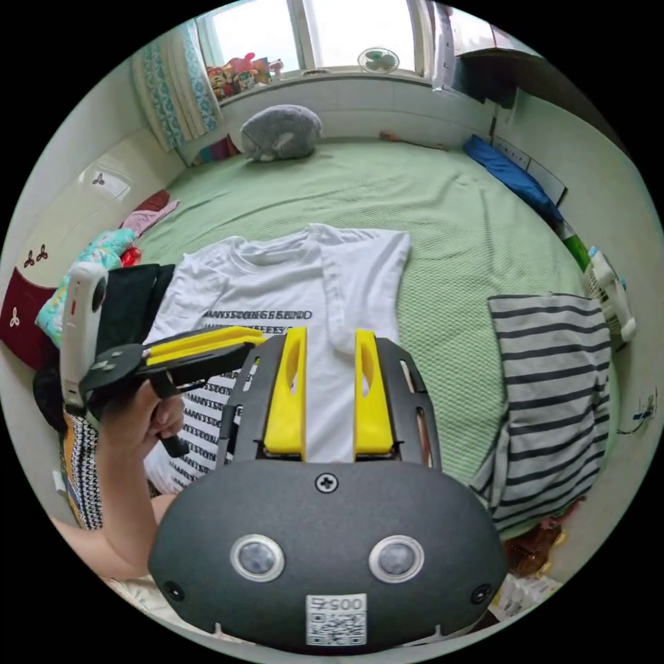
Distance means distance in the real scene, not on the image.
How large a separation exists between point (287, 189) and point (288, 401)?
28.48 inches

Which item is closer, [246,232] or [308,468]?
[308,468]

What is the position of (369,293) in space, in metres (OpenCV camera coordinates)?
(0.053, -0.066, 0.292)

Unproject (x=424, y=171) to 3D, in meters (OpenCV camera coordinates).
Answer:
(0.350, -0.640, 0.544)

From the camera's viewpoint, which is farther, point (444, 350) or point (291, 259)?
point (291, 259)

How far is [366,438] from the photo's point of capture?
0.062 metres

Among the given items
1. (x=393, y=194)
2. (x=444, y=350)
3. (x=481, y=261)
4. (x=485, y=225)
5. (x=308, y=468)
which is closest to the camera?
(x=308, y=468)

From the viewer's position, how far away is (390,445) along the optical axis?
6.0cm

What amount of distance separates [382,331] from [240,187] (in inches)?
33.67

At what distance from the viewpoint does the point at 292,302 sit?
1.076ft

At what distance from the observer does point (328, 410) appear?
0.240 meters

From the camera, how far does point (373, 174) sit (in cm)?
54.4

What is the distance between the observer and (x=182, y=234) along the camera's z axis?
1.689ft

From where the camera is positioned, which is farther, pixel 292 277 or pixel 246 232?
pixel 246 232

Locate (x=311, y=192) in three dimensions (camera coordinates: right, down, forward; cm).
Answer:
(-7.3, -45.6, 51.5)

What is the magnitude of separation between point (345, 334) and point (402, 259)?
0.188 m

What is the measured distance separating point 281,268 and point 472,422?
42.4 cm

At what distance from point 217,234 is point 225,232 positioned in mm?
32

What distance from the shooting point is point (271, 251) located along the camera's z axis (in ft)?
1.213

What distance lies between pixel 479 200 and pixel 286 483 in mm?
809

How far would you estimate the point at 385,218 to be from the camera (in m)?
0.401

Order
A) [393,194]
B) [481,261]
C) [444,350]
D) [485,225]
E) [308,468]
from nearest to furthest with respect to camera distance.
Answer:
[308,468], [444,350], [481,261], [485,225], [393,194]

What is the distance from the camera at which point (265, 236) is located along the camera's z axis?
1.371ft
